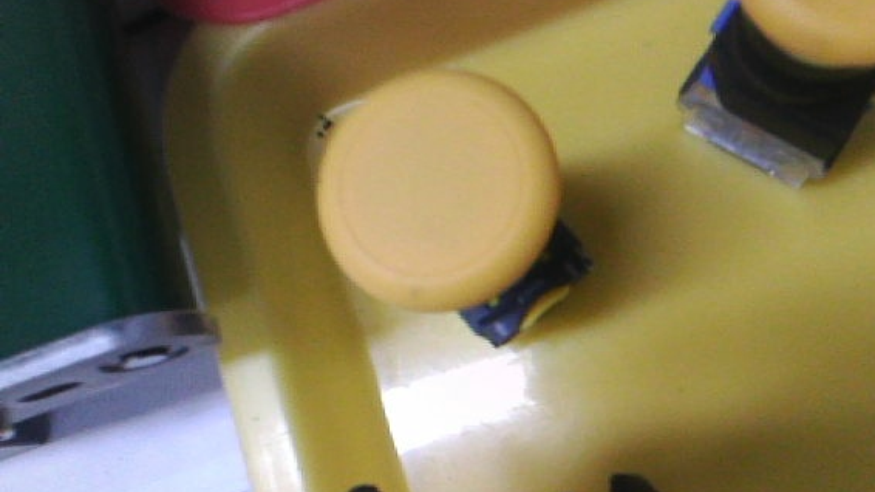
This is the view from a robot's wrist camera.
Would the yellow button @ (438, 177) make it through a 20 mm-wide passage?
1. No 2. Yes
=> 1
